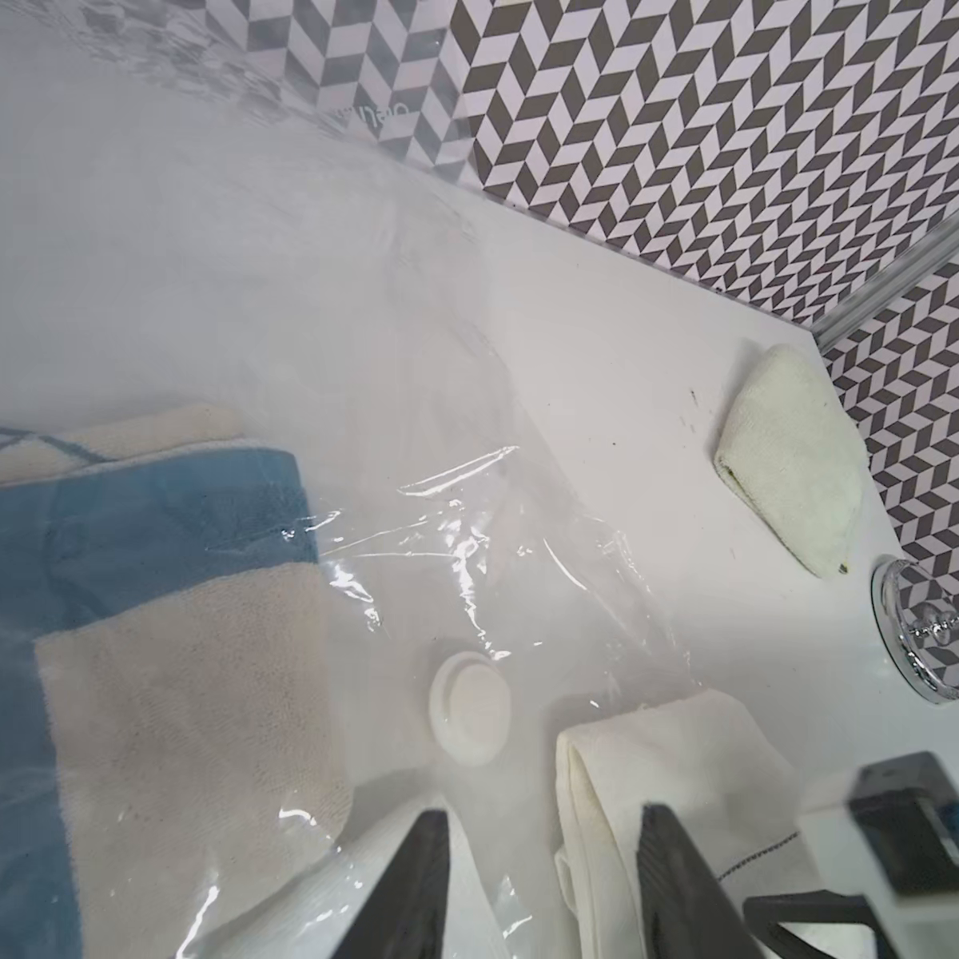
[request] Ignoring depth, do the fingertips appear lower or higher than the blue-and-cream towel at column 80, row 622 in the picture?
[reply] Lower
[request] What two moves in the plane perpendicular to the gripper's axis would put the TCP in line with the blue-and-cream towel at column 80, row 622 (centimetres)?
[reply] 16.0 cm to the left, 4.3 cm down
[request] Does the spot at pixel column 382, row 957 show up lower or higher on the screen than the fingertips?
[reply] Lower
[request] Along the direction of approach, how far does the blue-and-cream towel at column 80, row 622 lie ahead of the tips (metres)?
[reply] Around 0.100 m
